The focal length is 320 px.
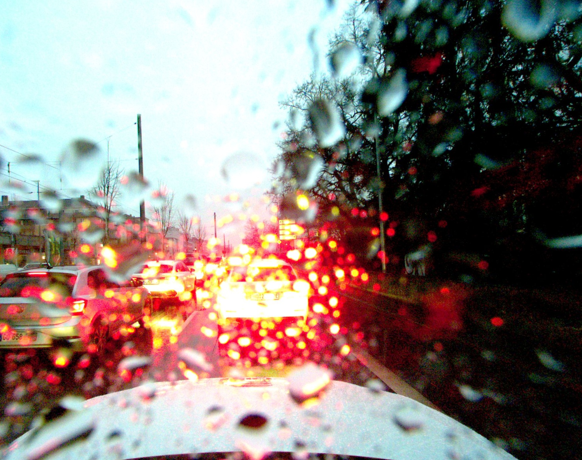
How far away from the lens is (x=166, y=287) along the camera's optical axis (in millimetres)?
9983

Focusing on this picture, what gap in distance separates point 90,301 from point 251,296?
2703mm

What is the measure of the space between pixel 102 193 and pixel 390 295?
11.8m

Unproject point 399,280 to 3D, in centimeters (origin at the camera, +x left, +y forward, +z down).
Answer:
(-311, 1015, 150)

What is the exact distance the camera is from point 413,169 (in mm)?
10001

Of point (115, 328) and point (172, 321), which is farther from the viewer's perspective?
point (172, 321)

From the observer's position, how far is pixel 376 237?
15755 mm

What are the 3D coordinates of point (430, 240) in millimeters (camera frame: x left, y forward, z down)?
(-5419, 14003, 476)

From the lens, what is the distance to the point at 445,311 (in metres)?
7.92

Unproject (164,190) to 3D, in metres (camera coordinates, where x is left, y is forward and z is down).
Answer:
(9.68, 23.69, -2.94)

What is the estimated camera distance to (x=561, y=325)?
17.4ft

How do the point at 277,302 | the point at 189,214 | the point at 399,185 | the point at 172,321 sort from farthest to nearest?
the point at 189,214 > the point at 399,185 > the point at 172,321 > the point at 277,302

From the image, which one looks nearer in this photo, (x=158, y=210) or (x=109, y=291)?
(x=109, y=291)

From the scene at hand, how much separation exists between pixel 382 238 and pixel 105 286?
1248 cm

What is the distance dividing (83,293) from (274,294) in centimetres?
319

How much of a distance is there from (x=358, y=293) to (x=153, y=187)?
1747 cm

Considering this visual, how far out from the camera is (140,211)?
1814 centimetres

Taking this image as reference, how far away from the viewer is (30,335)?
377cm

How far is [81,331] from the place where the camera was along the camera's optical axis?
160 inches

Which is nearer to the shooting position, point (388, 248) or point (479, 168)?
point (479, 168)

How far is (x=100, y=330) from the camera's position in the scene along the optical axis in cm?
450

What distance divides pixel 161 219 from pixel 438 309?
20101mm

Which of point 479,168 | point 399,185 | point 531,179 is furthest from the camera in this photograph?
point 399,185
